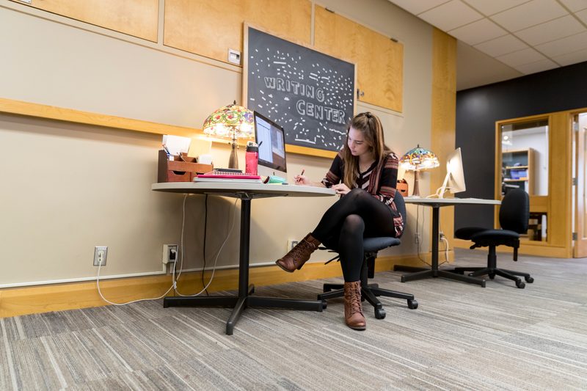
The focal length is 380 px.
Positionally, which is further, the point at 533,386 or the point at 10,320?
the point at 10,320

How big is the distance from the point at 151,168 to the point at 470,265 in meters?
3.56

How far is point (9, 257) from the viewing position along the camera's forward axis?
190 cm

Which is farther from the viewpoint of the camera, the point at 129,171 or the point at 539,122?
the point at 539,122

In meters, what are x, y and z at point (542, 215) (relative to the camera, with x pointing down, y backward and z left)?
(0.29, -5.58, -3.69)

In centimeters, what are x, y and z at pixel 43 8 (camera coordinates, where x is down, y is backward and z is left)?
(-99, -200, 133)

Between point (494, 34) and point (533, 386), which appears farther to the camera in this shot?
point (494, 34)

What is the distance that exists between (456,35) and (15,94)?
4.51 meters

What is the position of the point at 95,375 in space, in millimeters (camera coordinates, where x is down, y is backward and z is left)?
(598, -1249, 658)

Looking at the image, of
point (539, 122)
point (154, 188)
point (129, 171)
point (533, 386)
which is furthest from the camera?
point (539, 122)

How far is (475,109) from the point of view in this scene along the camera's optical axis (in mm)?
6332

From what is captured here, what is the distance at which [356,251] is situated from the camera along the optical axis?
1.91 meters

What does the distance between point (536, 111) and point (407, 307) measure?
4.84m

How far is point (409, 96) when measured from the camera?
408 cm

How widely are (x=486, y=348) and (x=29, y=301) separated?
2.20 m

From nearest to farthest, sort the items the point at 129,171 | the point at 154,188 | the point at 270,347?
the point at 270,347 < the point at 154,188 < the point at 129,171

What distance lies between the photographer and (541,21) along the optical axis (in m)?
4.15

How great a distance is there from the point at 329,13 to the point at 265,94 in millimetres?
1105

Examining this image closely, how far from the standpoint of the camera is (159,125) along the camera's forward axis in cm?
233

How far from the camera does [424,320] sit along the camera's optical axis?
2.01 metres

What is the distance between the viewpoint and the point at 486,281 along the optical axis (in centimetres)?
320

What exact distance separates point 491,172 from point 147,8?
556 cm

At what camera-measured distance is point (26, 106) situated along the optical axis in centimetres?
192
